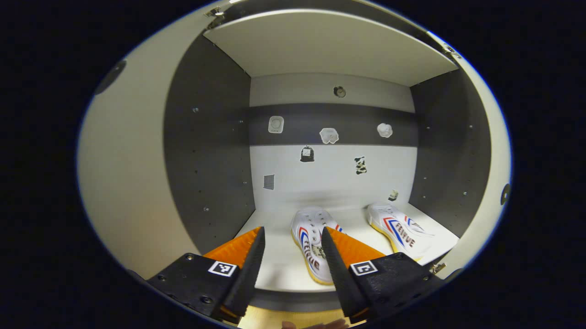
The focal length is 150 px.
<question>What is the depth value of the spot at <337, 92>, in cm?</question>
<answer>Around 30.2 cm.</answer>
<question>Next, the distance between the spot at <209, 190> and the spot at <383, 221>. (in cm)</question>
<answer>Around 31.5 cm.</answer>
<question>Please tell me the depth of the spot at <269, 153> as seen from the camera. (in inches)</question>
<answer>Around 13.7 in.</answer>
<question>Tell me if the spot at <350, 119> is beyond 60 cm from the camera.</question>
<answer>No.</answer>
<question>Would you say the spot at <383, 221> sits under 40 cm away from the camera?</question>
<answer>Yes.</answer>
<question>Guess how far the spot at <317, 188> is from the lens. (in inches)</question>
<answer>Around 14.3 in.</answer>
